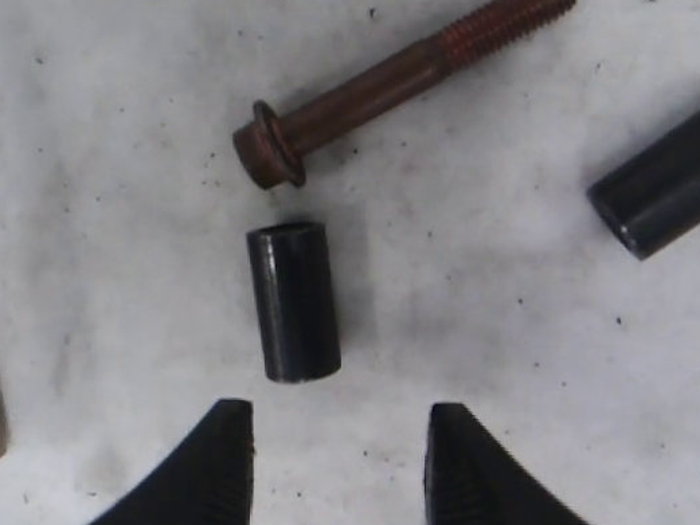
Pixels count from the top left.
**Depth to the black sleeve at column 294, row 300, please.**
0.142 m.

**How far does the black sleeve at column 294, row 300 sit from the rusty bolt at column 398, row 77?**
0.051 m.

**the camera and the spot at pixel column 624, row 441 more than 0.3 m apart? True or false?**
False.

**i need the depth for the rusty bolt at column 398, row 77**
0.136 m.

